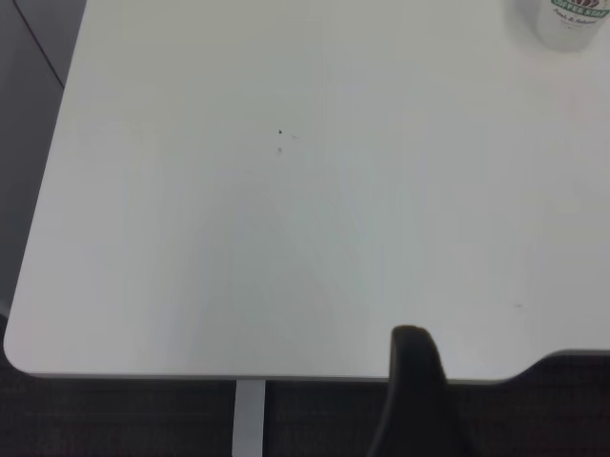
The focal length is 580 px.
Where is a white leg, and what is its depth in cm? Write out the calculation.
Location: (251, 419)
Opposite edges: (234, 417), (263, 419)
Apparent size = √((263 - 234)² + (419 - 417)²) = 29 px
Real size ≈ 6.1 cm
Distance = focal length × real size / apparent size = 580 × 6.1 / 29 = 122.0 cm
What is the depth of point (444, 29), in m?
0.628
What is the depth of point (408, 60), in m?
0.609
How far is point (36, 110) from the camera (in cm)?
100.5
